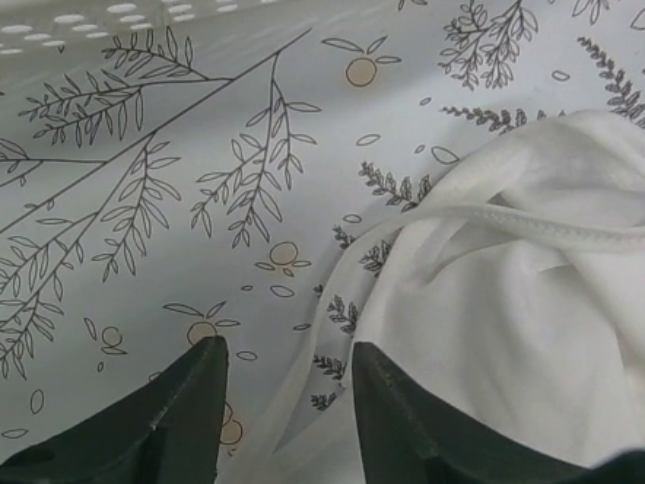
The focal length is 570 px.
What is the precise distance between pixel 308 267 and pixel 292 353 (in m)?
0.026

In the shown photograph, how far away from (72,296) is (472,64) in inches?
5.24

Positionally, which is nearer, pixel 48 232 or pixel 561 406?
pixel 561 406

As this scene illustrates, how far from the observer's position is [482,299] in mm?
150

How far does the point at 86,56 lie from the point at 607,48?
0.148 metres

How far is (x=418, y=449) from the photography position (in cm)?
7.6

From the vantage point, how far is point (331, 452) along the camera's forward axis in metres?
0.168

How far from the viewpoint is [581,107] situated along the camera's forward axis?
0.558 ft

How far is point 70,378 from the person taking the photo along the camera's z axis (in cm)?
16.3

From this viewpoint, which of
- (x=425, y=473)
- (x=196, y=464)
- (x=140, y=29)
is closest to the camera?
(x=425, y=473)

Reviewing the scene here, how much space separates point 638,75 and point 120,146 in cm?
15.0

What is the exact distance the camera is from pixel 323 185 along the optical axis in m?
0.166

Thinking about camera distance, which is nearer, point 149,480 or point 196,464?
point 149,480

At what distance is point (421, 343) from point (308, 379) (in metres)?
0.035

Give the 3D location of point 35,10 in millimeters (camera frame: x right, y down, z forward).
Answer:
(-41, -33, 81)

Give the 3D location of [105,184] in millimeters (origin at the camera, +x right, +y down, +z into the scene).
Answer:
(-62, -16, 163)

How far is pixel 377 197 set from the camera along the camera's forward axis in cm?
16.7

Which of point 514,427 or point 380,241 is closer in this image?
point 514,427

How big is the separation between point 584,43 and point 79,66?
5.64 inches

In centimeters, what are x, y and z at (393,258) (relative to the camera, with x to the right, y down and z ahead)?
(2.0, 0.5, 16.5)

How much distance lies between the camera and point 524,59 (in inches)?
6.64

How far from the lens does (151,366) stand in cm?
16.5

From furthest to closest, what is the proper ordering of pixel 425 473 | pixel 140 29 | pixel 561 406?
1. pixel 140 29
2. pixel 561 406
3. pixel 425 473
